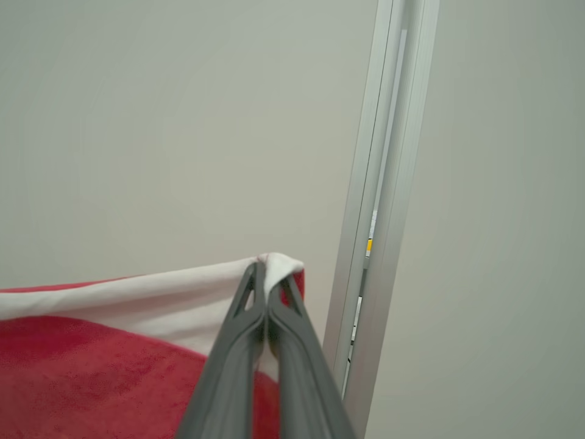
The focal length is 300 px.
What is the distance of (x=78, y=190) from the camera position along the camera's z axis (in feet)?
1.46

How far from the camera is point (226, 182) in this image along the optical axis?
42.2cm

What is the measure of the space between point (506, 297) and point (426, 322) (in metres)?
0.09

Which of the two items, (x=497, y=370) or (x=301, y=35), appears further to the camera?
(x=301, y=35)

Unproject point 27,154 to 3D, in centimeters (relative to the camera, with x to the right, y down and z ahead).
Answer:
(-43.3, -10.8, 45.2)

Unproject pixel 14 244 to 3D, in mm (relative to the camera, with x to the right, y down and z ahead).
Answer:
(-464, 39, 450)

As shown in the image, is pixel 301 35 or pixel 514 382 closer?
pixel 514 382

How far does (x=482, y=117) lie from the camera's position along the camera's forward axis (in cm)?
37.4

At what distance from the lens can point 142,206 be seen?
0.43m

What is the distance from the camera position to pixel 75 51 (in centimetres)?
44.9

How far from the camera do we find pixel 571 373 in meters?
0.32

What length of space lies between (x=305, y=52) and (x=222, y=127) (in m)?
0.15

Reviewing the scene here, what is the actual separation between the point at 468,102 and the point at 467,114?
0.048ft

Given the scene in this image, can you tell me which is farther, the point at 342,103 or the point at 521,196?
the point at 342,103

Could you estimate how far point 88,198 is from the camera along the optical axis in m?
0.44

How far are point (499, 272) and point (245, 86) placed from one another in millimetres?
390

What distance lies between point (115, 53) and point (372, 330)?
0.54m

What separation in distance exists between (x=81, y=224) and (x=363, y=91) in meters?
0.46

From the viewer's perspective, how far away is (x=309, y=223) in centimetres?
40.2

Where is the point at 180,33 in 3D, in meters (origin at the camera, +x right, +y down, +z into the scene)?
(-0.161, -0.266, 0.434)

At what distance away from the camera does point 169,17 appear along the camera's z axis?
435mm
